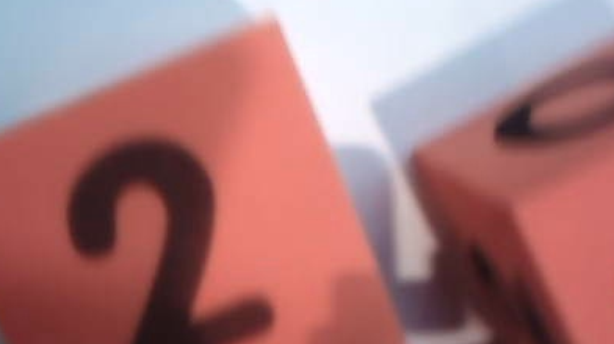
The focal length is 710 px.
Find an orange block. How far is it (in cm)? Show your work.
Pixel: (158, 235)
Opposite edges: (2, 330), (342, 189)
Span in pixels = sqrt((342 - 2)^2 + (330 - 189)^2) = 368 px
Real span: about 5.0 cm
Distance from the camera = focal length * real span / span in pixels = 710 * 5.0 / 368 = 9.6 cm
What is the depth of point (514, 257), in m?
0.11
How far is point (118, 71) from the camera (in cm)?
14.2
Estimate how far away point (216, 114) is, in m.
0.09
